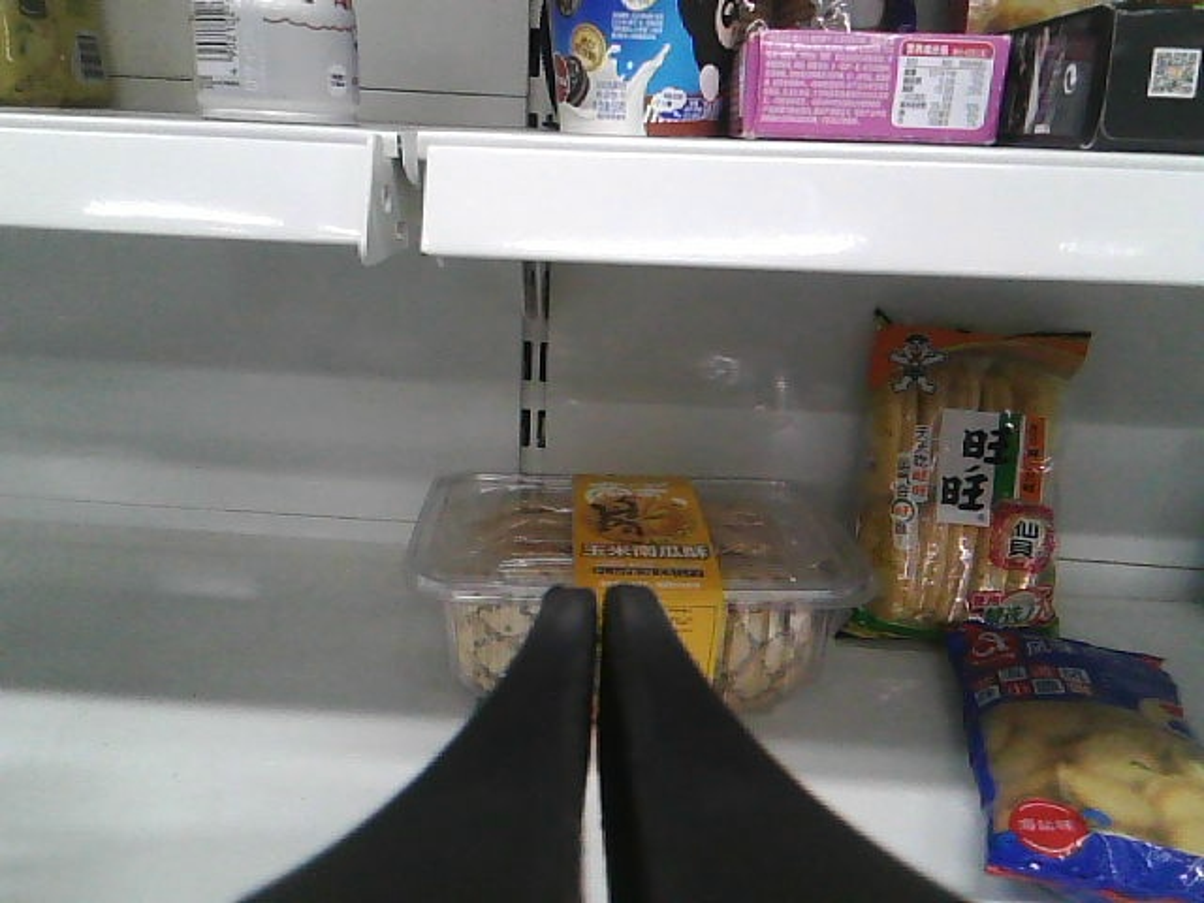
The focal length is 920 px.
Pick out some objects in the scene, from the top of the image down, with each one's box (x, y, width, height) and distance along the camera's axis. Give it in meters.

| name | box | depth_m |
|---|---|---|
| white canister | [192, 0, 167, 124] | 0.287 |
| blue white canister | [547, 0, 190, 135] | 0.350 |
| black box | [999, 6, 205, 146] | 0.256 |
| pink box | [730, 30, 280, 115] | 0.313 |
| orange snack package | [848, 324, 241, 312] | 0.575 |
| clear plastic food container | [408, 474, 463, 235] | 0.497 |
| blue yellow snack bag | [946, 625, 258, 278] | 0.418 |

